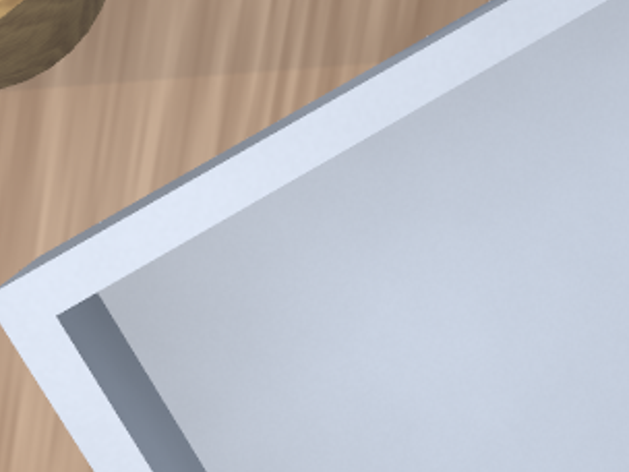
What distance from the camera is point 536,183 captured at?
159 mm

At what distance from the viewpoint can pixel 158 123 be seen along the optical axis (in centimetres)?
14.9

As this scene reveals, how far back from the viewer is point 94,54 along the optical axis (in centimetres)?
14.7

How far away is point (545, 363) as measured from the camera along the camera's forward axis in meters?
0.162

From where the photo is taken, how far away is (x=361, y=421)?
15.6 centimetres

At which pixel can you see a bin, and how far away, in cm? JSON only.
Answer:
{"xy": [565, 338], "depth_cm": 16.2}

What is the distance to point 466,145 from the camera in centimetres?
15.6

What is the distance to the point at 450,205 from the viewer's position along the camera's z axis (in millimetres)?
156

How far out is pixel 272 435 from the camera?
153mm
